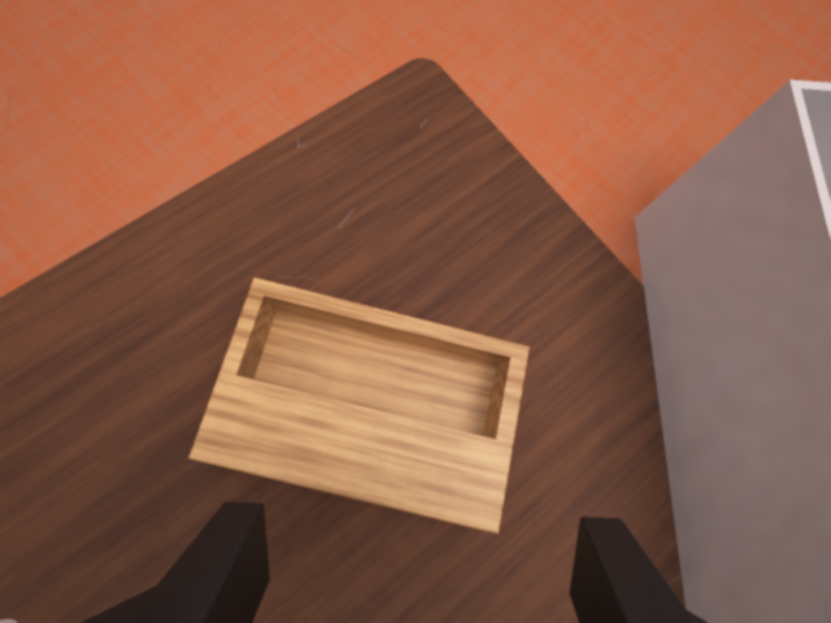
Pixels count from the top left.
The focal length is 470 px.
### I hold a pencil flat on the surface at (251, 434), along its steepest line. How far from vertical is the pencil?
90°

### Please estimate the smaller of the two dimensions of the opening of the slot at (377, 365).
1 inch

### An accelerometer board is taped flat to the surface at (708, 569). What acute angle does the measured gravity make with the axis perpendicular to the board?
90°

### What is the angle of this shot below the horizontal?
73°

